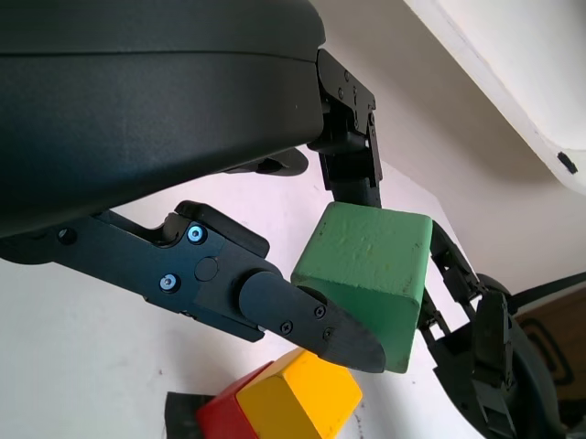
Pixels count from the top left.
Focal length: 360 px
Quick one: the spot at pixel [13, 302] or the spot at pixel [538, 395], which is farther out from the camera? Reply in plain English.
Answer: The more distant is the spot at pixel [538, 395].
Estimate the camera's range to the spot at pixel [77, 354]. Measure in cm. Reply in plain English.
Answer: 20.8 centimeters.
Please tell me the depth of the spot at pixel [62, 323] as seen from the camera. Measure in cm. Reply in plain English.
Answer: Estimated at 21.2 centimeters.
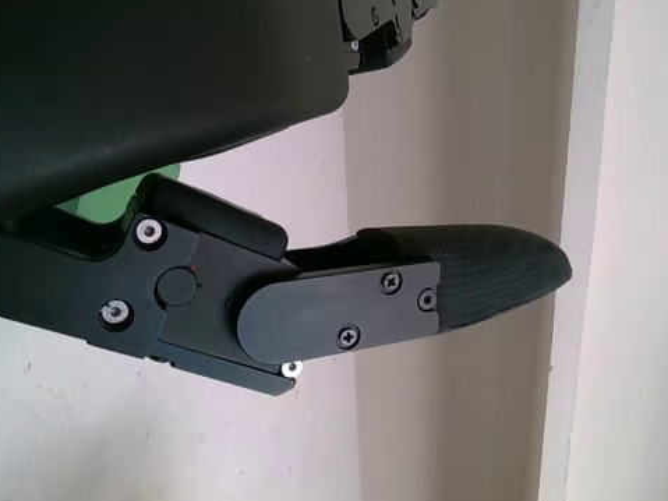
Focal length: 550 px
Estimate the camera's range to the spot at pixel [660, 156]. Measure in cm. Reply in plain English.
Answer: 44.4 centimeters.
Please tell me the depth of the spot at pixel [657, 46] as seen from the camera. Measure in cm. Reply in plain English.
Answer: Estimated at 41.8 centimeters.
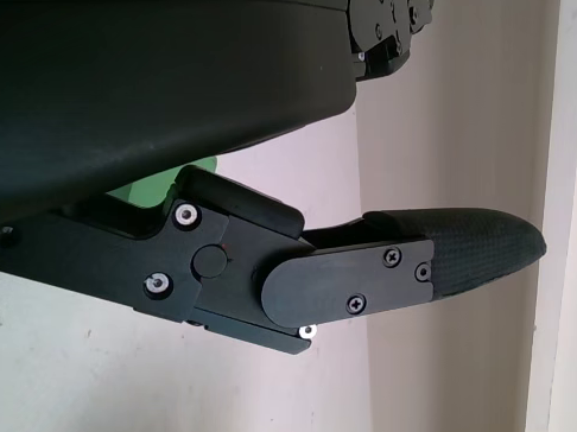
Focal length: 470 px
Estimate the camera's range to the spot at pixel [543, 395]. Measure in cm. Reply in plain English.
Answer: 51.2 centimeters.
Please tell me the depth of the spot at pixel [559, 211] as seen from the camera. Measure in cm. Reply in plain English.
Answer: Estimated at 44.3 centimeters.
